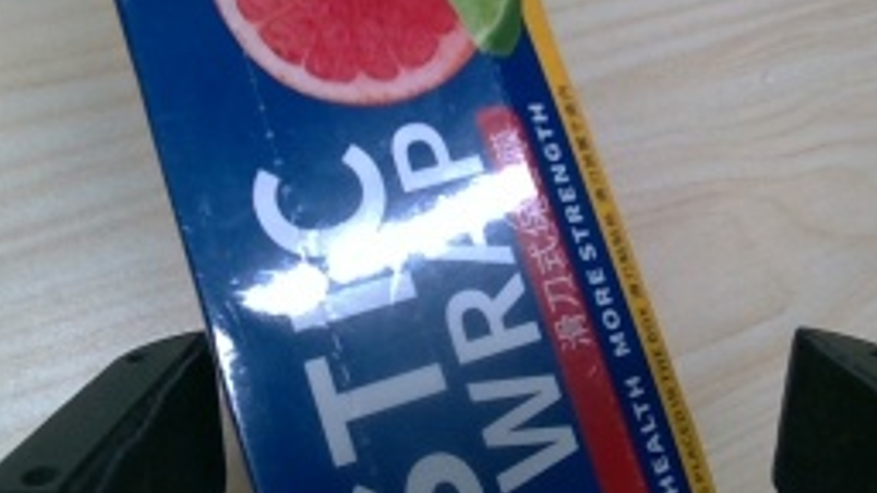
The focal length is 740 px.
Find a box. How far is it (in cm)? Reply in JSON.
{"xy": [457, 429], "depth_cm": 7.9}
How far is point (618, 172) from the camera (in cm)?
15.1
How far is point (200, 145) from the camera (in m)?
0.078
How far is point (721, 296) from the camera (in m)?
0.152
